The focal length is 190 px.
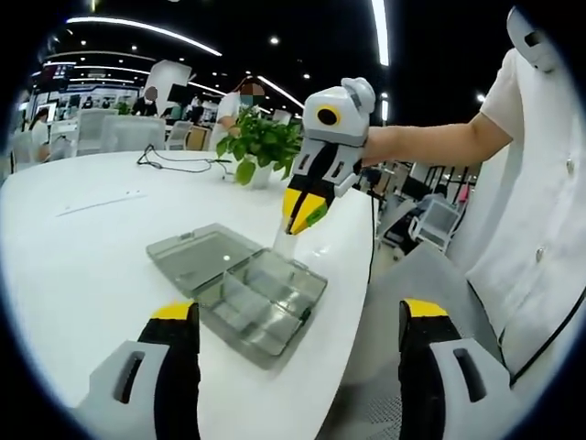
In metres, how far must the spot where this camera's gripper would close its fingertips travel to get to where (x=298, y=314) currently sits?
0.16

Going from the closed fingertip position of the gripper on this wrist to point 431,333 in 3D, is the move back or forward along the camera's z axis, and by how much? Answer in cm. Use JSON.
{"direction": "back", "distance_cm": 5.5}

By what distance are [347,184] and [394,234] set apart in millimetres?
3027

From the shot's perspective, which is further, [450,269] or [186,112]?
[186,112]

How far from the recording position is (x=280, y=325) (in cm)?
18.9

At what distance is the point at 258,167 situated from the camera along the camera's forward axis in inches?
27.14

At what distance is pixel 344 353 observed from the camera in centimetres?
20.9

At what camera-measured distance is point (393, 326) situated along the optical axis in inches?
9.03

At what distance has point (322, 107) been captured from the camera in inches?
7.30

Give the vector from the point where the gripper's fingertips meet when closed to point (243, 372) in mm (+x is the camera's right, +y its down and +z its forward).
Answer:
(-60, 103, 34)

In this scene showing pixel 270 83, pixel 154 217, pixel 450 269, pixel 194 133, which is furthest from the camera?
pixel 270 83

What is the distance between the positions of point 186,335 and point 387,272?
395mm

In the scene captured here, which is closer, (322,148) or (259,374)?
(259,374)

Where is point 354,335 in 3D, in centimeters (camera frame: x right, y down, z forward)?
(8.7, 17.6, 24.3)

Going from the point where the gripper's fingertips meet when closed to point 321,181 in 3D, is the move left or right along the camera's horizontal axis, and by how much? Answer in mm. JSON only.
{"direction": "right", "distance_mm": 24}

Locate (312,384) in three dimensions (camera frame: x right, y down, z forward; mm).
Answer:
(18, 186, 157)

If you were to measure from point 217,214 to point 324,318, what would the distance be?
34.3cm

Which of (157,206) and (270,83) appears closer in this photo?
(157,206)

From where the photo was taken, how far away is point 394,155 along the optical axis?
0.28m

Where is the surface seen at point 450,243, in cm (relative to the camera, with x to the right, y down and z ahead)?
(203.6, 32.6, 195.2)

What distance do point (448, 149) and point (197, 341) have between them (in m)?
0.41

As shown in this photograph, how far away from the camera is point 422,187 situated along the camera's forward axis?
287.2 cm

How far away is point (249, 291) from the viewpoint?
207 millimetres

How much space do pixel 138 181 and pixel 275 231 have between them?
461mm

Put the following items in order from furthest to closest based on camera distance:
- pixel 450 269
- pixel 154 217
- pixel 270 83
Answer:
pixel 270 83, pixel 154 217, pixel 450 269

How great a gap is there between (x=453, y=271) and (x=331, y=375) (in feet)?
0.74

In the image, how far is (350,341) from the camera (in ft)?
0.76
